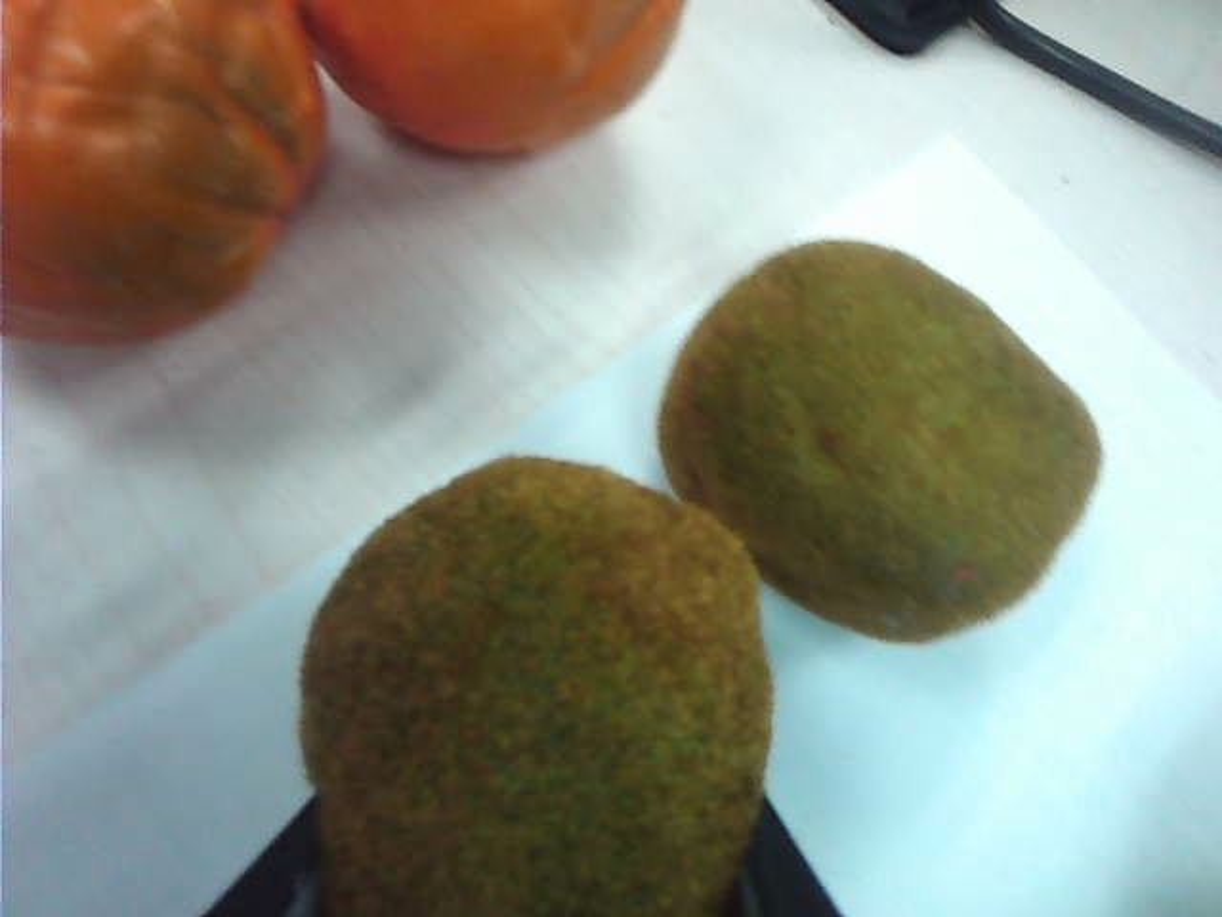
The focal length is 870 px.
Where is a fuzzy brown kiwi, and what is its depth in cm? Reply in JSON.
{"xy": [539, 698], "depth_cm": 8.0}
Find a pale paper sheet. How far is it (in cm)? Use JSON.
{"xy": [1070, 767], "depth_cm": 16.2}
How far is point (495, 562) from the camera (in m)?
0.086
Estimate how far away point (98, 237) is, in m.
0.115
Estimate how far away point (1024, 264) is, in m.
0.205
